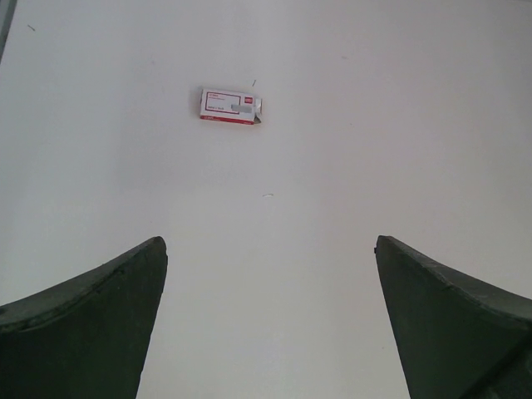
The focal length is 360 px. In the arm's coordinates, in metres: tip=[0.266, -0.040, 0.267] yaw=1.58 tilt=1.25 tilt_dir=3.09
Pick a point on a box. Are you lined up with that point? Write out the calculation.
Box: pixel (228, 105)
Where the gripper would land if lowered vertically: (233, 303)
Error right in the picture: about -0.017 m
Error up in the picture: about 0.237 m
Picture right, in the arm's axes = (cos(yaw), sin(yaw)) = (cos(1.58), sin(1.58)) = (-0.009, 1.000)
Picture up, in the arm's axes = (-sin(yaw), cos(yaw)) = (-1.000, -0.009)
Move = error right * picture right + error up * picture up = -0.017 * (-0.009, 1.000) + 0.237 * (-1.000, -0.009) = (-0.237, -0.019) m
Goal = tip + move = (0.266, -0.040) + (-0.237, -0.019) = (0.029, -0.059) m
Length of the move = sqrt((-0.237)^2 + (-0.019)^2) = 0.238 m
Lined up (within 0.02 m)? 0.238 >= 0.02, so no
